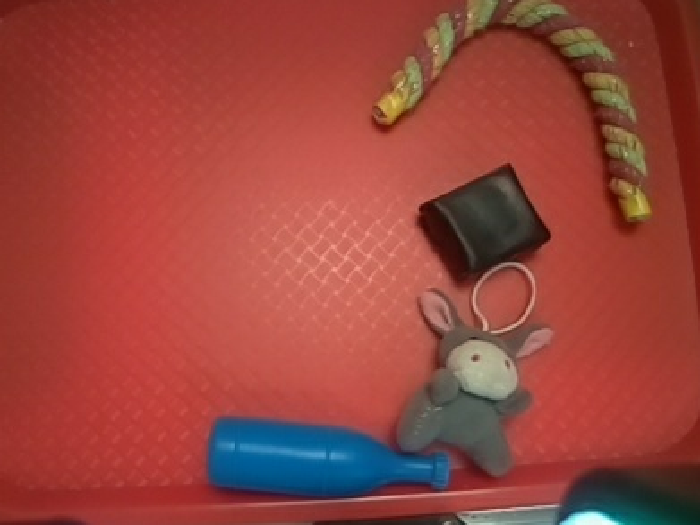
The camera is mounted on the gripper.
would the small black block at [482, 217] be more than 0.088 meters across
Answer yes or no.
no
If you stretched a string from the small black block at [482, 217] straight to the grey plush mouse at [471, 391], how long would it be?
about 0.084 meters
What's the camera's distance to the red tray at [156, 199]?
about 0.301 meters
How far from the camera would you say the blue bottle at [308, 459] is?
about 0.269 meters
